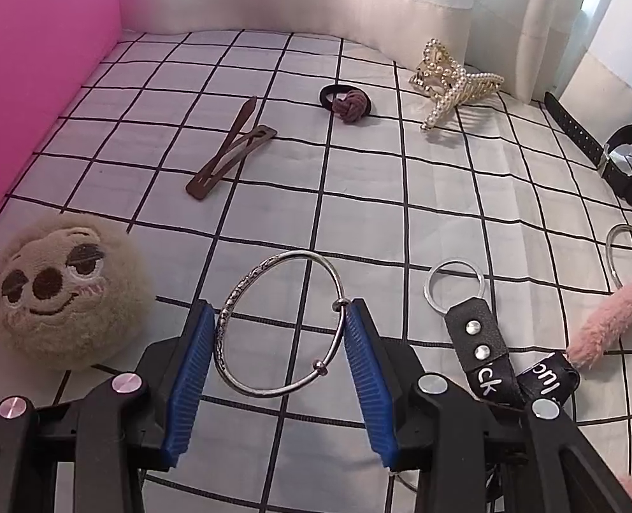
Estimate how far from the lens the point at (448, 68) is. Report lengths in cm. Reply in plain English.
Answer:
The point at (448, 68) has a depth from the camera of 25.6cm.
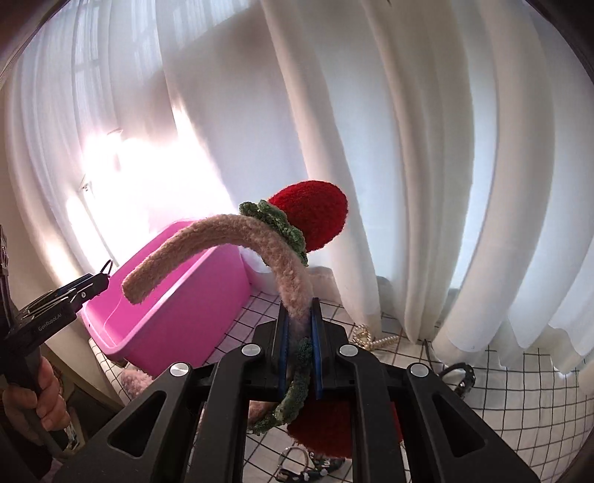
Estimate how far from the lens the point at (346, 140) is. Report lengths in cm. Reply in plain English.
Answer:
The point at (346, 140) has a depth from the camera of 29.1cm.
